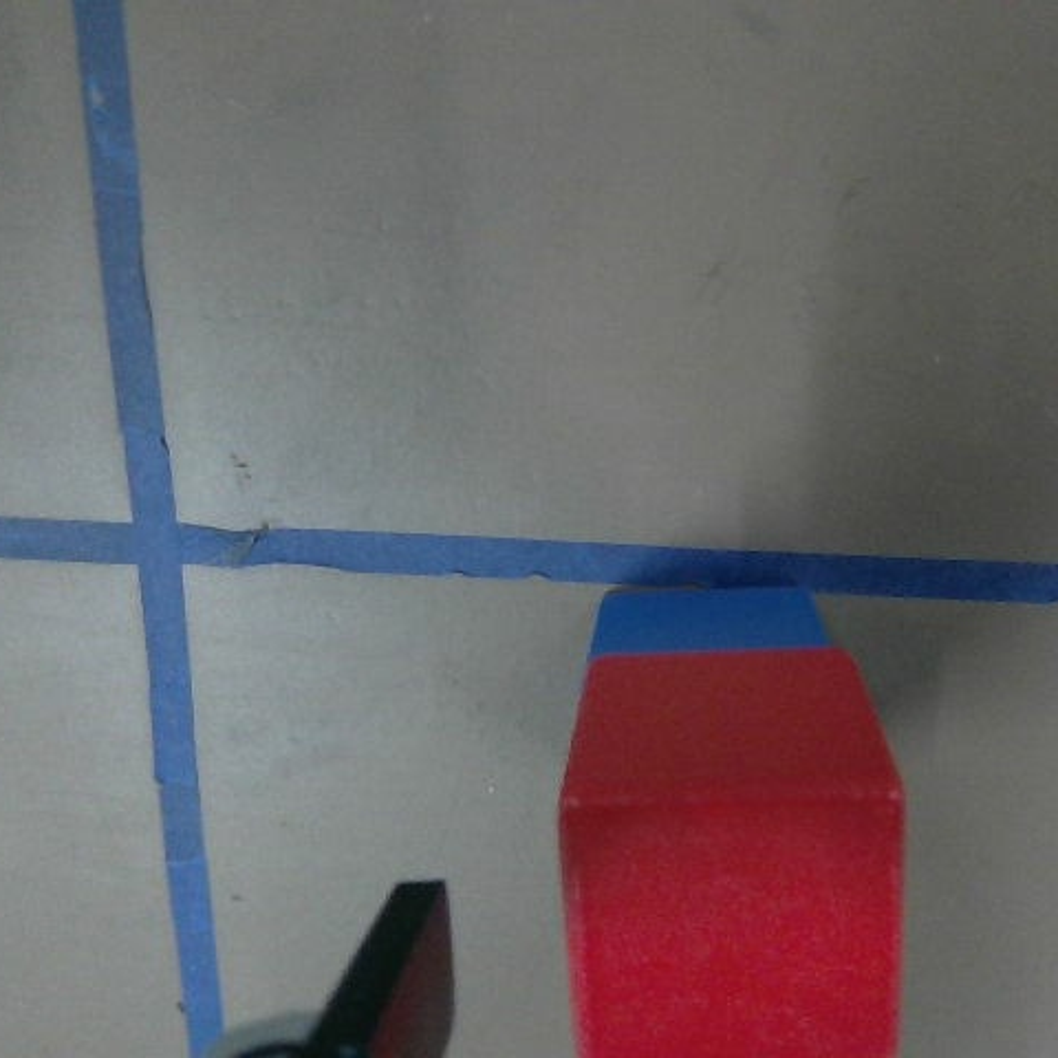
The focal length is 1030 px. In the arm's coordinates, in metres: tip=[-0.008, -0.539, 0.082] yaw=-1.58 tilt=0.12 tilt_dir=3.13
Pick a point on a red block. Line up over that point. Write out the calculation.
Red block: pixel (730, 792)
Spot straight below the gripper: (754, 898)
Gap right in the image ≈ -0.004 m
Gap up in the image ≈ 0.023 m
Image right, in the arm's axes = (cos(yaw), sin(yaw)) = (cos(-1.58), sin(-1.58)) = (-0.009, -1.000)
Image up, in the arm's axes = (-sin(yaw), cos(yaw)) = (1.000, -0.009)
Move = gap right * image right + gap up * image up = -0.004 * (-0.009, -1.000) + 0.023 * (1.000, -0.009) = (0.023, 0.004) m
Goal = tip + move = (-0.008, -0.539) + (0.023, 0.004) = (0.015, -0.535) m
Distance to move = sqrt(0.023^2 + 0.004^2) = 0.023 m
Already lined up (within 0.02 m)? 0.023 >= 0.02, so no
